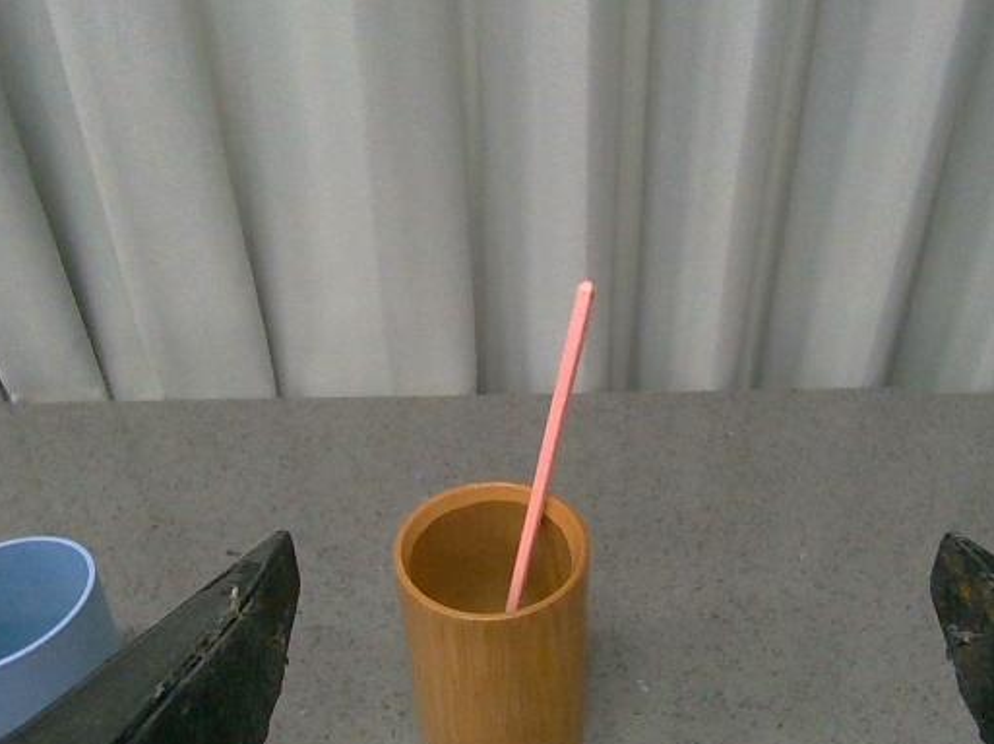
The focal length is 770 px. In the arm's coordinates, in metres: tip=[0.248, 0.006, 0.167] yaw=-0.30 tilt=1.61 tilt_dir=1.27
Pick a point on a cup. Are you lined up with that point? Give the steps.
Cup: pixel (495, 675)
Spot straight below the gripper: below the picture
Error right in the picture: about -0.029 m
Error up in the picture: about 0.133 m
Picture right, in the arm's axes = (cos(yaw), sin(yaw)) = (cos(-0.30), sin(-0.30)) = (0.955, -0.296)
Picture up, in the arm's axes = (-sin(yaw), cos(yaw)) = (0.296, 0.955)
Move = error right * picture right + error up * picture up = -0.029 * (0.955, -0.296) + 0.133 * (0.296, 0.955) = (0.012, 0.136) m
Target = tip + move = (0.248, 0.006) + (0.012, 0.136) = (0.260, 0.142) m
Distance to move = sqrt(0.012^2 + 0.136^2) = 0.137 m
Lined up (within 0.02 m)? 0.137 >= 0.02, so no
